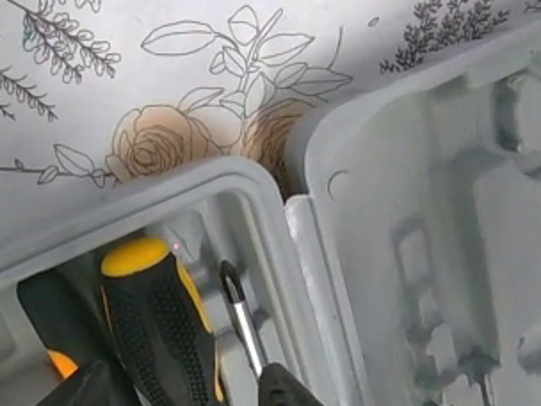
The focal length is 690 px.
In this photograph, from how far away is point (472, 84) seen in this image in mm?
211

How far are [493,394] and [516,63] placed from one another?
11.0cm

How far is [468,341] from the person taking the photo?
236 millimetres

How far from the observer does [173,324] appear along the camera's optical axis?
0.17 m

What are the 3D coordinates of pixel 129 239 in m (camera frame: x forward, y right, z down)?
(0.176, -0.037, 0.009)

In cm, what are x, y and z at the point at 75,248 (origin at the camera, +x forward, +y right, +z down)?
(16.0, -4.6, 1.1)

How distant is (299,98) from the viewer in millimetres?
206

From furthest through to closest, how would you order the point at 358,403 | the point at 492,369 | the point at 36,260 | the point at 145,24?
the point at 492,369, the point at 358,403, the point at 145,24, the point at 36,260

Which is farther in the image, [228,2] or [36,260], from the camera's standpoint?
[228,2]

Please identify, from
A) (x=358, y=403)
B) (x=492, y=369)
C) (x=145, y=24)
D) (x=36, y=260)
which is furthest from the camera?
(x=492, y=369)

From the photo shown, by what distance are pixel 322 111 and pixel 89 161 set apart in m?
0.06

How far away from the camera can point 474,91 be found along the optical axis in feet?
0.74

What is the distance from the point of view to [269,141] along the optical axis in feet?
0.67

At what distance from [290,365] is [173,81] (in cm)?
8.6

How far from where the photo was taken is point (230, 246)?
0.629 feet

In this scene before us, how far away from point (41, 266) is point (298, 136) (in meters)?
0.08

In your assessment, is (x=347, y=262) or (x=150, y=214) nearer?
(x=150, y=214)

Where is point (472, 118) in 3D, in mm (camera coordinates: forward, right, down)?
(227, 62, -25)

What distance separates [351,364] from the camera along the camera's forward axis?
0.20m

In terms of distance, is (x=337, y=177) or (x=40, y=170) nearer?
(x=40, y=170)

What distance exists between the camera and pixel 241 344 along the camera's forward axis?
192mm

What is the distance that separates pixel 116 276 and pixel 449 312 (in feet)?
0.39

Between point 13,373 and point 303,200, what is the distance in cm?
9.1
